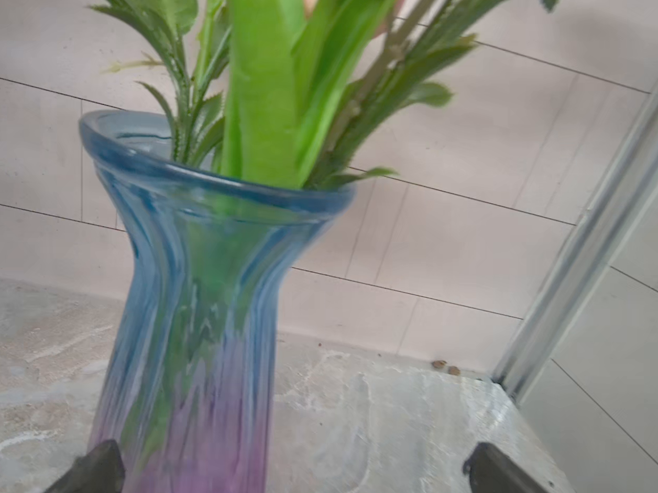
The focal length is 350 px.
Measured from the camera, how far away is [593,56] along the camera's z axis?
1.202 ft

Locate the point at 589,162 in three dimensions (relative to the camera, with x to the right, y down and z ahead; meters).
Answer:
(0.273, -0.083, 0.401)

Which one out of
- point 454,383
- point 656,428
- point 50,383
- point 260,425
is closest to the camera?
point 260,425

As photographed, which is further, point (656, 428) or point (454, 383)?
point (454, 383)

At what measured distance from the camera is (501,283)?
17.69 inches

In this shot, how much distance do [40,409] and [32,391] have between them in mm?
21

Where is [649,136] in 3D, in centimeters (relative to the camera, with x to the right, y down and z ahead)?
(30.9, -10.0, 37.4)

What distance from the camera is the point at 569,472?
40.8cm

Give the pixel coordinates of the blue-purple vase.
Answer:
(197, 337)

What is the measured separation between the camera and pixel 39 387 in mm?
270

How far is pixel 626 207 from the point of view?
1.297ft

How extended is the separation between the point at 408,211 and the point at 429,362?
196 mm

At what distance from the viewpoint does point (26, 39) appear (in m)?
0.301

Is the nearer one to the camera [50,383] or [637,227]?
[50,383]

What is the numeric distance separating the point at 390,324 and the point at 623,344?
0.760 feet

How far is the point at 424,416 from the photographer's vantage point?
375 mm

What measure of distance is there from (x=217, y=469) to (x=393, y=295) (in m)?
0.309

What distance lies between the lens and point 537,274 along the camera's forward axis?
44.8cm
